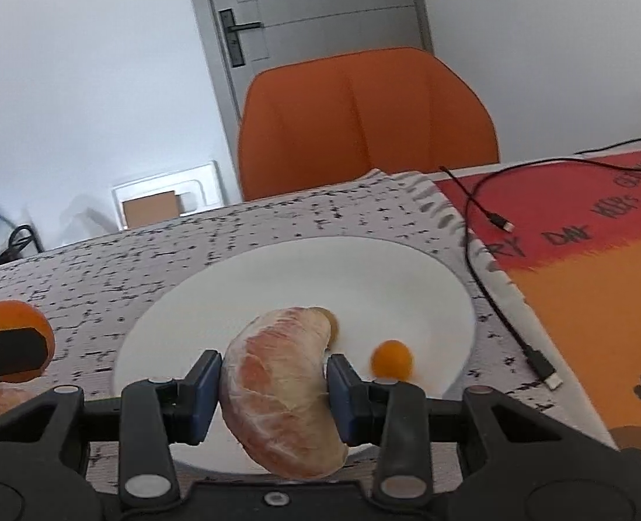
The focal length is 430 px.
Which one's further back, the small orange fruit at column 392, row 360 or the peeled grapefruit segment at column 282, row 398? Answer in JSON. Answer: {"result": "small orange fruit"}
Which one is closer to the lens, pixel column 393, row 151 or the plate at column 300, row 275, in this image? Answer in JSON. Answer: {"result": "plate at column 300, row 275"}
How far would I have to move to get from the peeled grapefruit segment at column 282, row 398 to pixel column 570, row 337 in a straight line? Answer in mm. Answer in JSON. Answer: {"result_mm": 219}
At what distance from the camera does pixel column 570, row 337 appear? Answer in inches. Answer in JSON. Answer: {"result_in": 9.7}
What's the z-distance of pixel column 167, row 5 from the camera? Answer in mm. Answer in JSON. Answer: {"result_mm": 1411}
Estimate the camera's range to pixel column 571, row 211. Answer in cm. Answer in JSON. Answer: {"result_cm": 39.3}
